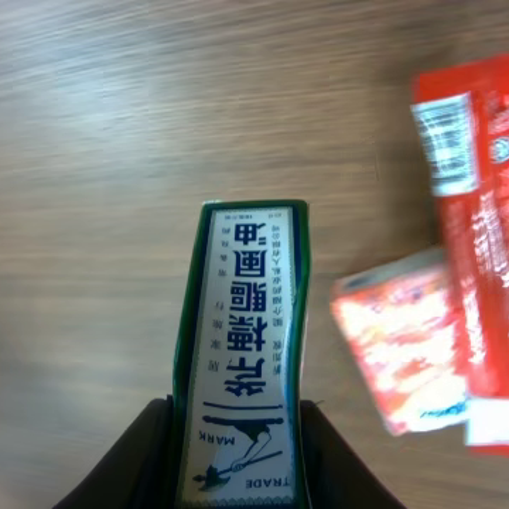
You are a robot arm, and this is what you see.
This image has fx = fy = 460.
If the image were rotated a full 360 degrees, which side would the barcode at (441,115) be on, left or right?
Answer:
Right.
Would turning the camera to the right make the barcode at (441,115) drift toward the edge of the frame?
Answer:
No.
